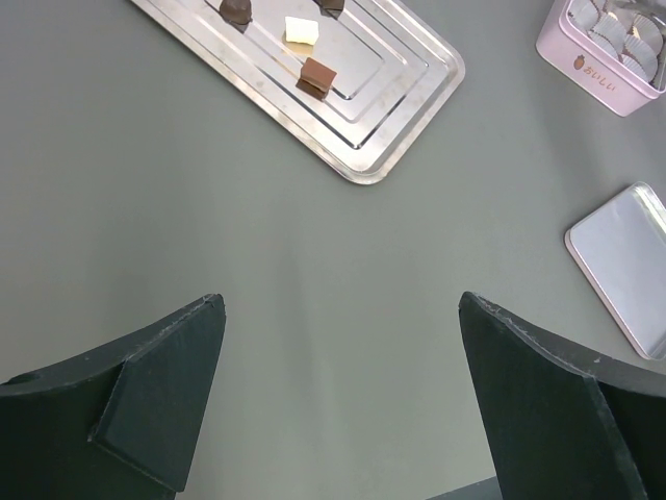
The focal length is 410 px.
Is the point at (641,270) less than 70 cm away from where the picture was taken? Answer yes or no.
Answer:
yes
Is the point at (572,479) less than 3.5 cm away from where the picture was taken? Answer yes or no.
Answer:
no
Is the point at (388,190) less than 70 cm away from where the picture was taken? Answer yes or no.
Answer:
yes
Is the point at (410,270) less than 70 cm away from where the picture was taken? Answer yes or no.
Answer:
yes
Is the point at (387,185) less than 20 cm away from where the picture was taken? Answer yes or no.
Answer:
no
